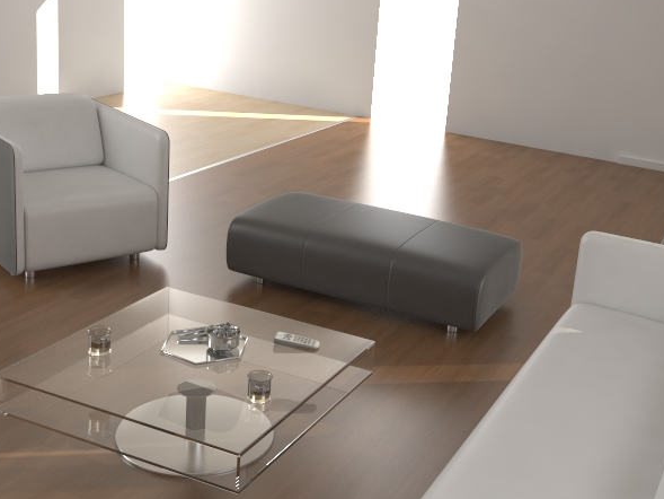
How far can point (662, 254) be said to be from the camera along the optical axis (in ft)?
12.2

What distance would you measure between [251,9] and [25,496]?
653cm

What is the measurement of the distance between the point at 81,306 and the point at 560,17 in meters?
4.81

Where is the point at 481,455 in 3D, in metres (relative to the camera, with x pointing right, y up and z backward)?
(0.41, -0.57, -2.75)

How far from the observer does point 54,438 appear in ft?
11.4

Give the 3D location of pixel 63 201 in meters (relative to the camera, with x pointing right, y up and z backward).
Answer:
(-1.22, 0.22, -4.68)

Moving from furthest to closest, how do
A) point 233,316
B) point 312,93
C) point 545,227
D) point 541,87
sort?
point 312,93 → point 541,87 → point 545,227 → point 233,316

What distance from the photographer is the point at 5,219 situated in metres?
4.62

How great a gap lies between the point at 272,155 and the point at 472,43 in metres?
2.07

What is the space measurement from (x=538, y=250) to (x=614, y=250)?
1859 mm

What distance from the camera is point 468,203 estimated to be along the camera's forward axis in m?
6.44

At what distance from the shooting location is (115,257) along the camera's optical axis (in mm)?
5099

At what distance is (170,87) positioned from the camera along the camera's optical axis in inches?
369

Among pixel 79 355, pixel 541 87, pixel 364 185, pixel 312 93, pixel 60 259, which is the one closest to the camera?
pixel 79 355

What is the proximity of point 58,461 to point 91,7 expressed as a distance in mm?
5836

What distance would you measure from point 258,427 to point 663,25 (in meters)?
5.63

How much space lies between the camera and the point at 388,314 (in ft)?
15.2

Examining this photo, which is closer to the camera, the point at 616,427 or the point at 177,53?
the point at 616,427

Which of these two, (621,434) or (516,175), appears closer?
(621,434)

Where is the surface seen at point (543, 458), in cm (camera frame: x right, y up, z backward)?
(59, -58, -276)

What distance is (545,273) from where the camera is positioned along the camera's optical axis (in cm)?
528

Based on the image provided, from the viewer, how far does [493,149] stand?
795 centimetres

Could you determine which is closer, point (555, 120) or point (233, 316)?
point (233, 316)
